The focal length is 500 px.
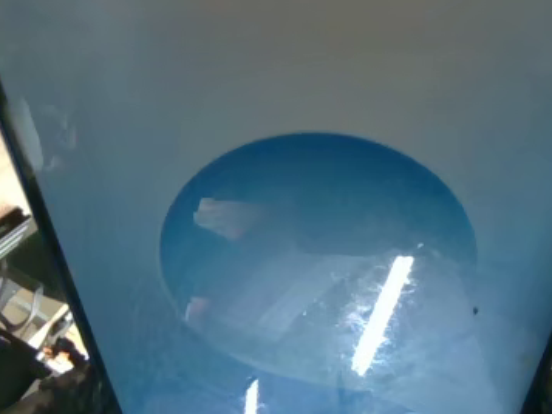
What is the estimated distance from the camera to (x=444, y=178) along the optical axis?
0.223ft

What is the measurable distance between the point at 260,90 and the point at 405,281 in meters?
0.037

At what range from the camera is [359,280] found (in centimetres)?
7.9

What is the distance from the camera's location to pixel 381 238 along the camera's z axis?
2.92 inches

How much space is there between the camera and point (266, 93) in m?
0.065

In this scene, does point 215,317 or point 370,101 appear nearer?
point 370,101

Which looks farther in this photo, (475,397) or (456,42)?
(475,397)

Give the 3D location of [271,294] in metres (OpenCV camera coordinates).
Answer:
(-0.001, 0.014, 0.082)

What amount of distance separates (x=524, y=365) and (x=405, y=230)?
0.035 meters

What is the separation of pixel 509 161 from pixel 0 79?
69 mm

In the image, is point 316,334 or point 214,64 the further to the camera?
point 316,334

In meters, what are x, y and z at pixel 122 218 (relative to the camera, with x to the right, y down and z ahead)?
(-0.022, 0.002, 0.077)

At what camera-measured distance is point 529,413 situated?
8.6 centimetres

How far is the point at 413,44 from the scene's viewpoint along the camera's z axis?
59mm

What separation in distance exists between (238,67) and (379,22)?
0.018 meters

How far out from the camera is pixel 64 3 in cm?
6.4

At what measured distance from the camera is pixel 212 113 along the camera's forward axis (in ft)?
0.221

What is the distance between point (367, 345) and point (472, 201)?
3.1cm

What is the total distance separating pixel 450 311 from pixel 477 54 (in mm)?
41

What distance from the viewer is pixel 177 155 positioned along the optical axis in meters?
0.071

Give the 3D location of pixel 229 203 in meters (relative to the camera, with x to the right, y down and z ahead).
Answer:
(-0.006, -0.001, 0.073)
